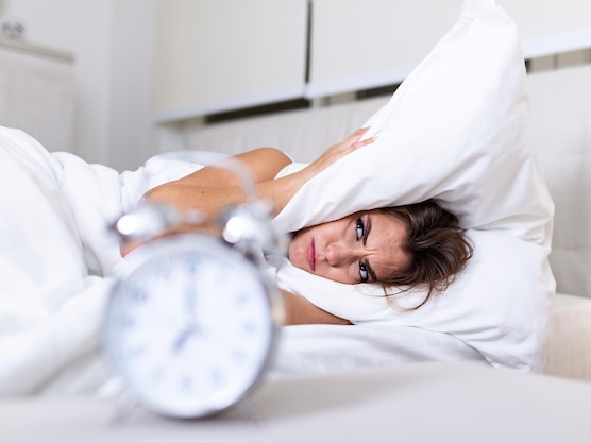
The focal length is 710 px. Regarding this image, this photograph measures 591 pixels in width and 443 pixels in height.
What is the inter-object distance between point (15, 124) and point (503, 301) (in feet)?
7.61

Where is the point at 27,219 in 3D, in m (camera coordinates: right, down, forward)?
(-0.39, 0.00, 1.04)

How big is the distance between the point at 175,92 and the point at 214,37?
37cm

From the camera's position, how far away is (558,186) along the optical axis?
1816 millimetres

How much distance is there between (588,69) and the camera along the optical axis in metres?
1.79

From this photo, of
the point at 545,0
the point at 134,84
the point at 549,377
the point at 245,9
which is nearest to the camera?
the point at 549,377

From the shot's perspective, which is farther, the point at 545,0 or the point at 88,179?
the point at 545,0

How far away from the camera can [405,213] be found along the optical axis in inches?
55.5

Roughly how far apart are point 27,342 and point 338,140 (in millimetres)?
1748

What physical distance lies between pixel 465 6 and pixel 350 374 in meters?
1.02

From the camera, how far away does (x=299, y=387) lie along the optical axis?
68cm

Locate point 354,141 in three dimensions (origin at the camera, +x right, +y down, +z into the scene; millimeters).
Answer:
(124, -167, 1499)

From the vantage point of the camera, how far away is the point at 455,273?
1.35 metres

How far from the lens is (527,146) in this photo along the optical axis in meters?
1.42

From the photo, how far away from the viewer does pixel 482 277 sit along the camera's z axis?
4.38ft

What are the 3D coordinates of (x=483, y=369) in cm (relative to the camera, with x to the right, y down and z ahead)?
(21, 17, 80)

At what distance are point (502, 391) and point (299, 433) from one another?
255 millimetres

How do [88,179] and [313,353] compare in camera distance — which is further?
[88,179]

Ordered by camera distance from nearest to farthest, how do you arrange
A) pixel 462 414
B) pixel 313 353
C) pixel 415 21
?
pixel 462 414, pixel 313 353, pixel 415 21

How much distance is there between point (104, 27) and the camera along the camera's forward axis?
12.1 ft

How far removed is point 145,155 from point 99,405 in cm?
324

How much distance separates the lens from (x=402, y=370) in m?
0.78
